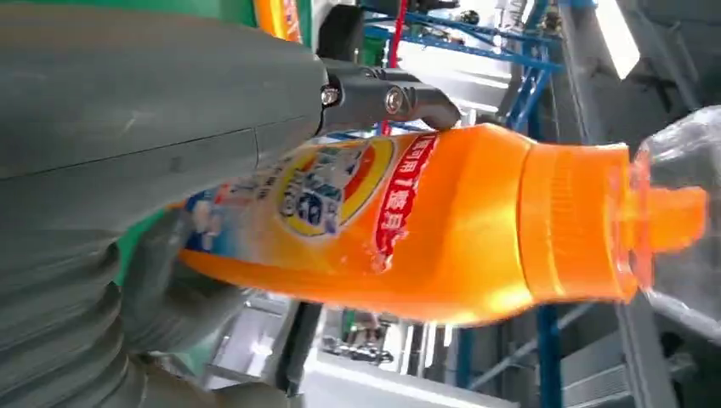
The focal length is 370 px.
[request] What's the distance from my viewpoint to pixel <350, 55>? A rough figure will do. Answer in a sentence.
[reply] The depth of pixel <350, 55> is 1.14 m.
